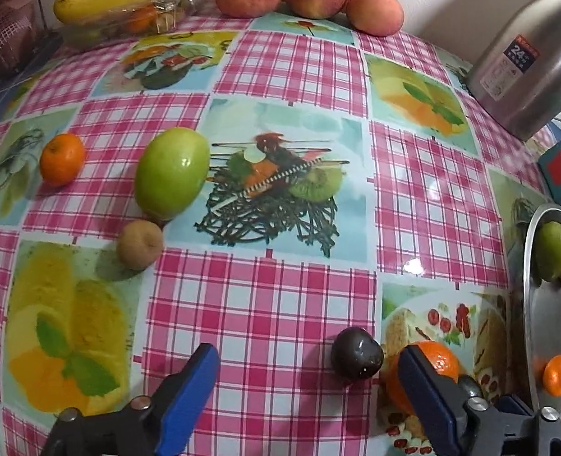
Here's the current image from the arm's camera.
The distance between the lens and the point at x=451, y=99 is 241 millimeters.
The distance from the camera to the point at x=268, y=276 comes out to 143 millimeters.
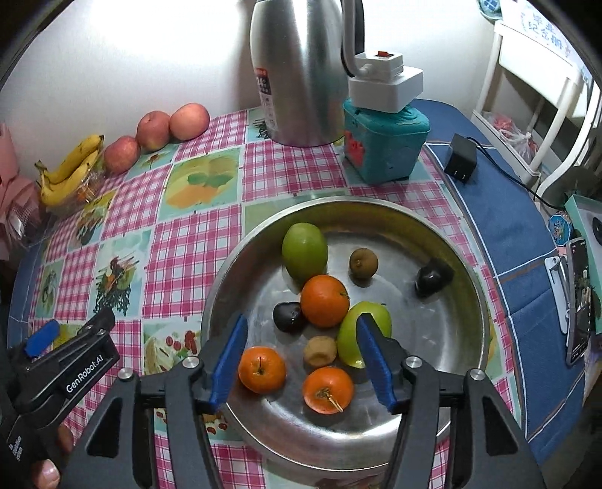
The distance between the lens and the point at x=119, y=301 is 212 millimeters.
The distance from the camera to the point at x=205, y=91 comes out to 317 millimeters.
